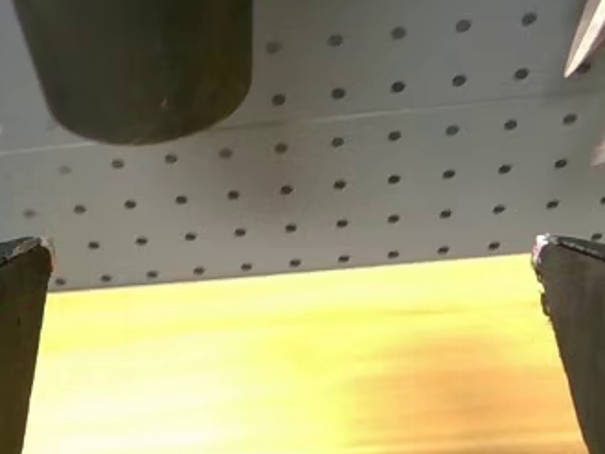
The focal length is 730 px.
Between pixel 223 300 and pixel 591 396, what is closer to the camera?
pixel 591 396

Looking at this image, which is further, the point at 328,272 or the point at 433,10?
the point at 328,272

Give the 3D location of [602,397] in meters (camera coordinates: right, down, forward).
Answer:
(0.037, 0.021, 0.093)

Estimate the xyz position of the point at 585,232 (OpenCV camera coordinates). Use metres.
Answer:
(0.129, 0.002, 0.343)

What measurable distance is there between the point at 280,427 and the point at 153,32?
190 mm

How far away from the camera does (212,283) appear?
1.203 ft

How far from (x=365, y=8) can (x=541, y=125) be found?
0.299 feet

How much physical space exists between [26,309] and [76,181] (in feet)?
0.788

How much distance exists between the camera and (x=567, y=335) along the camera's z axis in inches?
4.06

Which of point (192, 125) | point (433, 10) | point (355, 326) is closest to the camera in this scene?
point (192, 125)

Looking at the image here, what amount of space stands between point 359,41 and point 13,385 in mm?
214

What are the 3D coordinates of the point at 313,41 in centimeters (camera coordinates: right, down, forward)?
(0.4, -7.0, 27.1)

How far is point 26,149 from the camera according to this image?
1.003 ft

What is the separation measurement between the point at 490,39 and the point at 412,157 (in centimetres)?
6.1

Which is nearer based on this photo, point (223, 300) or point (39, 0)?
point (39, 0)

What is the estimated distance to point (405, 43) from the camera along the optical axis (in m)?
0.272

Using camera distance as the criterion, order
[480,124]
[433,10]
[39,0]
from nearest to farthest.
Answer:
[39,0], [433,10], [480,124]

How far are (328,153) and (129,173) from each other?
0.290 feet

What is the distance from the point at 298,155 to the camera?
1.021 ft

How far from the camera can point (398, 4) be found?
0.261 metres

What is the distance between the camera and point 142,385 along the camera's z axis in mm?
330

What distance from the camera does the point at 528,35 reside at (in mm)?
270

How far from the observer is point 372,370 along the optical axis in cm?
32.1
